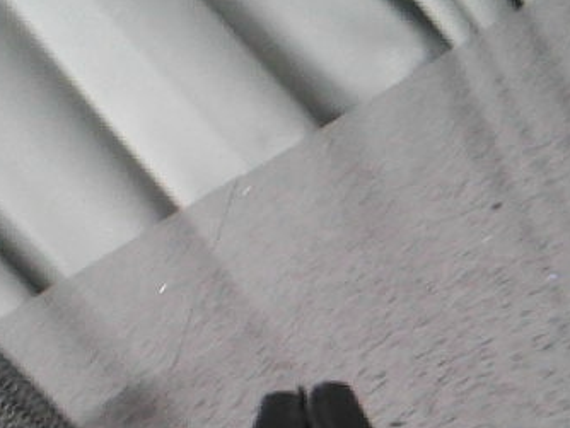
(1) How far back from the lens is the point at (391, 258)? In mm, please. Return JSON.
Solution: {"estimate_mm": 374}
(2) Please estimate how far the point at (391, 258) lies from the point at (214, 147). In mm, please. Return JSON.
Solution: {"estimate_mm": 295}
(3) The point at (197, 109) nearer to the lens than the point at (186, 399)? Return JSON.
Solution: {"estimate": false}
(4) From where this photo was taken, how far away is the point at (214, 147)? In mm, please. Return JSON.
Solution: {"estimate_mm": 641}
(5) Camera-to-point at (63, 94) range? In mm, please. Return JSON.
Solution: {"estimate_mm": 663}
(6) How far from the point at (63, 94) is the point at (197, 109)? In mm, please. Return JSON.
Solution: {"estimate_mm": 114}
(7) I'd like the distance from the camera to the point at (0, 185). In mm, please. Return JSON.
Solution: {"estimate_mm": 673}
